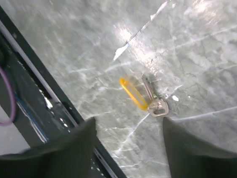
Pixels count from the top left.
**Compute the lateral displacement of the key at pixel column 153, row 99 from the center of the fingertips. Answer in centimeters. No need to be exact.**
right by 3 cm

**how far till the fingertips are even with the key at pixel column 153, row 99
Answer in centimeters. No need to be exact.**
5 cm

